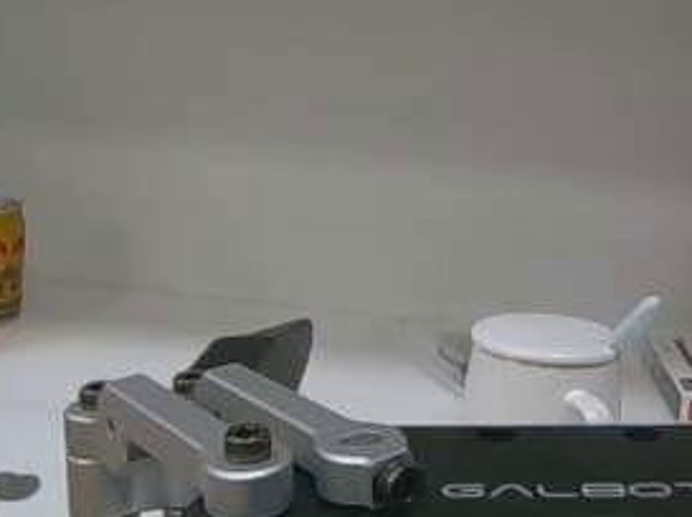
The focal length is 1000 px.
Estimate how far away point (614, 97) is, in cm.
84.8
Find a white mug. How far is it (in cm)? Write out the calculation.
Pixel: (538, 368)
Edges: (467, 370), (619, 370)
Size in pixels = 619 - 467 = 152 px
Real size ~ 8.0 cm
Depth = focal length * real size / size in pixels = 1000 * 8.0 / 152 = 52.6 cm
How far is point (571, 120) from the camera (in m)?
0.851
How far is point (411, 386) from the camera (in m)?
0.715
